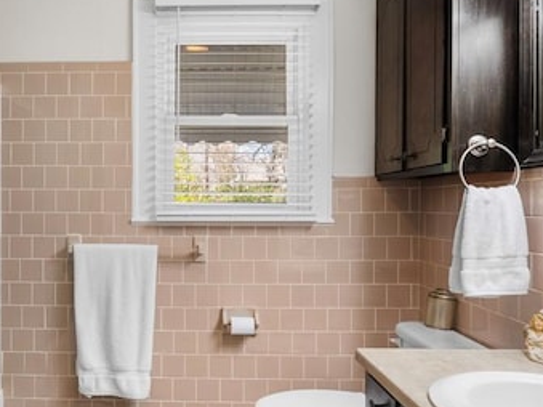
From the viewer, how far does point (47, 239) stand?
213 cm

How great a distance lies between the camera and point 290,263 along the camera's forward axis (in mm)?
2272

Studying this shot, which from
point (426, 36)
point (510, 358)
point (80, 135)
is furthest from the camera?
point (80, 135)

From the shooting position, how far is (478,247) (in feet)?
4.85

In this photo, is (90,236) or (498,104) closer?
(498,104)

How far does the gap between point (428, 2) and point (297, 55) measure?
62 cm

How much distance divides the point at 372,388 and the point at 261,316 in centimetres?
93

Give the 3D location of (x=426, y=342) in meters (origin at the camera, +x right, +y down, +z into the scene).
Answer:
(0.54, 0.50, 1.89)

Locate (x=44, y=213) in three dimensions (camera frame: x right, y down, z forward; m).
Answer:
(-1.04, 0.05, 2.13)

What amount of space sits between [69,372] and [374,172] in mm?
1654

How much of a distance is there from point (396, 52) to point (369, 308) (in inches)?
43.3

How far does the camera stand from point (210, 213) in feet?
7.22

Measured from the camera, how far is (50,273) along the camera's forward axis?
2.13 metres

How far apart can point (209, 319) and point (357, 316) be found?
26.4 inches

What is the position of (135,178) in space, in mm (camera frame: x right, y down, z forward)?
(-620, -112, 2177)

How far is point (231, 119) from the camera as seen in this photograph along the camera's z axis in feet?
7.30

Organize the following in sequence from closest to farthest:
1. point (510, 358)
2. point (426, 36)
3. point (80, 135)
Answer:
point (510, 358), point (426, 36), point (80, 135)

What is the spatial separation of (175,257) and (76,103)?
829 millimetres

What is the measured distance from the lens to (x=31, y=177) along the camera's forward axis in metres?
2.13

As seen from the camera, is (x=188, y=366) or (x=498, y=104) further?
(x=188, y=366)

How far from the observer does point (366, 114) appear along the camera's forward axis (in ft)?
7.66

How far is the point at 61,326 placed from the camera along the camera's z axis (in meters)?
2.14
